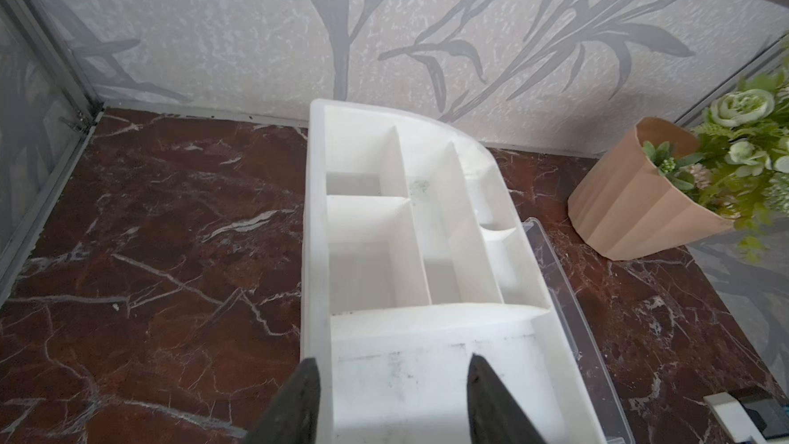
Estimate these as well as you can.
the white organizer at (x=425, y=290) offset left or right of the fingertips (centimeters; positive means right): 2
